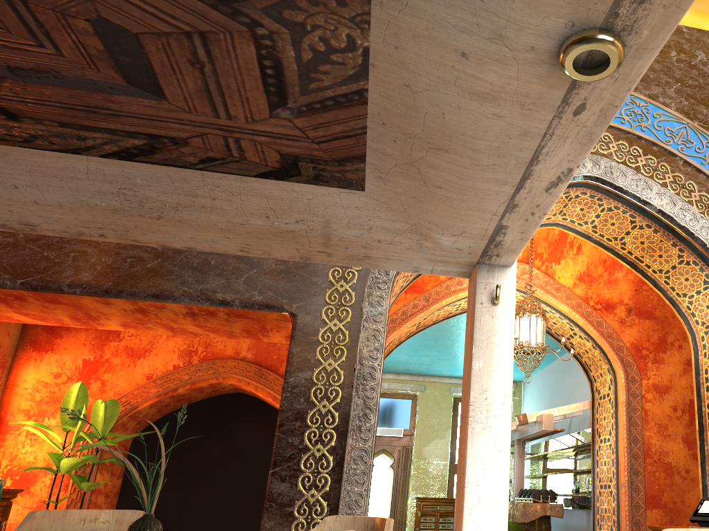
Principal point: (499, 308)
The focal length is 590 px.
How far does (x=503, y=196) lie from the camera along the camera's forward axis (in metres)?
2.42

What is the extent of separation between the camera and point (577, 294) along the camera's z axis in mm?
9148

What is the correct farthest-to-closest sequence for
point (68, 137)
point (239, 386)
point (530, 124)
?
point (239, 386) > point (68, 137) > point (530, 124)

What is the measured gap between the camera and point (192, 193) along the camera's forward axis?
102 inches

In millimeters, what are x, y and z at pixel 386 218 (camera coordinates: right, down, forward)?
(-522, -417, 2760)

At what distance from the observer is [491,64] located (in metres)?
1.70

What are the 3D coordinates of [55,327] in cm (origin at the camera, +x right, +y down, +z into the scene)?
(-555, 25, 741)

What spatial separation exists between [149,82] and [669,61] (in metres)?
6.03

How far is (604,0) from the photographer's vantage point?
4.79 feet

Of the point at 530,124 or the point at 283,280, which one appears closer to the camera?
the point at 530,124

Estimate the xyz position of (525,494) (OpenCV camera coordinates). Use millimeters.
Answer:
(523, 3076, 9723)

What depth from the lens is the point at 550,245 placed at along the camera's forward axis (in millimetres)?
8893

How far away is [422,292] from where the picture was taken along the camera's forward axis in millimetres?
8608

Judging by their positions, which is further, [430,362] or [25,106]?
[430,362]

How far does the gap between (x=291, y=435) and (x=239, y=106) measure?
126 inches

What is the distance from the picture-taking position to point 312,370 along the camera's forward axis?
4.84m

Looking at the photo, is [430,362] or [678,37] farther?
[430,362]

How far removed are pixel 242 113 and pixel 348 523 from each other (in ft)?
7.37

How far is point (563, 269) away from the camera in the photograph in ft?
29.7

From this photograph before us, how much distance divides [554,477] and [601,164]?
873 cm

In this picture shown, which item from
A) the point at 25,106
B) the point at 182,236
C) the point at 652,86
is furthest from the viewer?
the point at 652,86

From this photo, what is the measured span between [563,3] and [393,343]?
7673 millimetres

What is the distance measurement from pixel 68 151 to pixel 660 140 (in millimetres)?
5378
